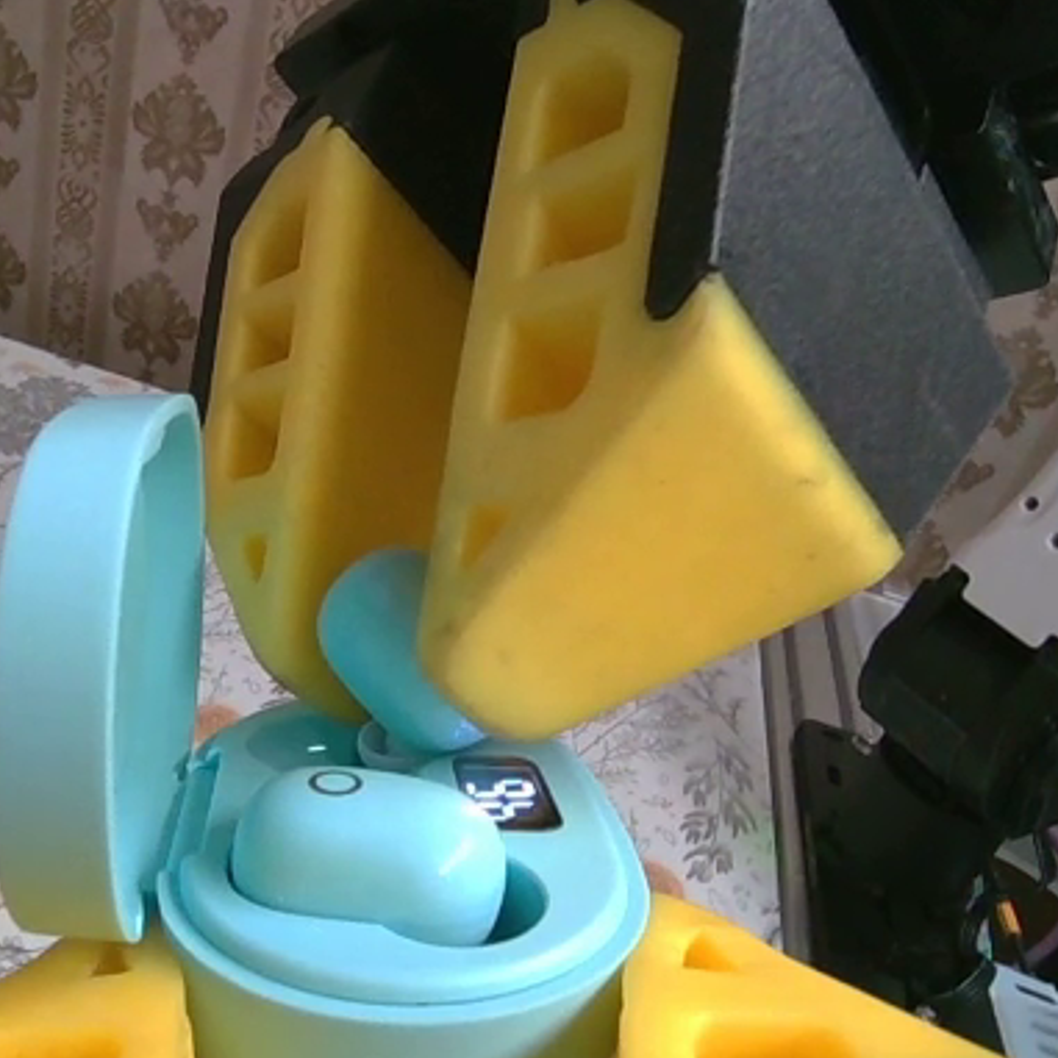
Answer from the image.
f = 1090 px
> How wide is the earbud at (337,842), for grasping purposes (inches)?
around 0.5 inches
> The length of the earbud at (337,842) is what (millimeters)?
around 20 millimeters
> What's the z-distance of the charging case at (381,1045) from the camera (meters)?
around 0.070 meters
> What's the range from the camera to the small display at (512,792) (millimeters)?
around 97 millimeters
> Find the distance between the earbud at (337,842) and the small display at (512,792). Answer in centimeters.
around 2.4 centimeters
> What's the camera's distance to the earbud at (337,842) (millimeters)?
around 78 millimeters
